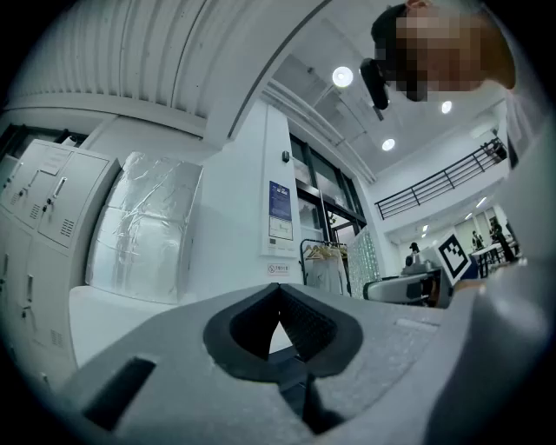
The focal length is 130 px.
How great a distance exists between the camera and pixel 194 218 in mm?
683

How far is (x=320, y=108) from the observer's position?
277.0 centimetres

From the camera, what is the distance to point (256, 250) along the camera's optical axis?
1.098 m

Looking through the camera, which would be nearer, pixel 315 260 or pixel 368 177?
pixel 315 260

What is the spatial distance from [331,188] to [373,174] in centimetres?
316.3

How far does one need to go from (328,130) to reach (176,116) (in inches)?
140.13

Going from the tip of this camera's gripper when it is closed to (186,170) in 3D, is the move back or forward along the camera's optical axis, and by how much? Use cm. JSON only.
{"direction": "forward", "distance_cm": 44.7}

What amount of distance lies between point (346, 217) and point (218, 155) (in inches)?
122.84

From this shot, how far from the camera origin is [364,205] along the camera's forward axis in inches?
156.46

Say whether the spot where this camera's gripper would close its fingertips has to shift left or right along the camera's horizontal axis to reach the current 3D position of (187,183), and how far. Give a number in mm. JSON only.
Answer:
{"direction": "left", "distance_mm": 443}

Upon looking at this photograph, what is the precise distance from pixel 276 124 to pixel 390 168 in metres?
5.102

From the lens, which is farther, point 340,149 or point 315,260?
point 340,149

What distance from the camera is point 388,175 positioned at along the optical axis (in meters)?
4.212

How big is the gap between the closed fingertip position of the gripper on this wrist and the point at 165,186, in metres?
0.674

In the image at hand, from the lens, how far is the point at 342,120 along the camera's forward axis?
300.4cm

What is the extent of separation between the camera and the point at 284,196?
1486 mm

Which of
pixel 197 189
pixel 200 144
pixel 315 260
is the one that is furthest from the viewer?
pixel 315 260

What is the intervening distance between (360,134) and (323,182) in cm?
231.9

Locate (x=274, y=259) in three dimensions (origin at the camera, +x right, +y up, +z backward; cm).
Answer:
(-3.6, -35.2, -117.0)

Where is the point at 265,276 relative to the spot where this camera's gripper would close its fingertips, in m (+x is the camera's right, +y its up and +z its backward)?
(-0.115, -0.421, -0.950)

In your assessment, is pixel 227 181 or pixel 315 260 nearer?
pixel 227 181

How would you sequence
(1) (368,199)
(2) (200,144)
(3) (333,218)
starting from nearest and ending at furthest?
1. (2) (200,144)
2. (3) (333,218)
3. (1) (368,199)

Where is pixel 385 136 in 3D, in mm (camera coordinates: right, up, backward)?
(3569, 2839, -3172)

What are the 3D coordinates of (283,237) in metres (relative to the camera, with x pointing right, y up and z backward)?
(0.055, -0.163, -1.270)

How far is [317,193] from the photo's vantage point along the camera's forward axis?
2.433 metres

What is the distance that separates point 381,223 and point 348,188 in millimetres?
1990

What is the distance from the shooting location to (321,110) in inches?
111.38
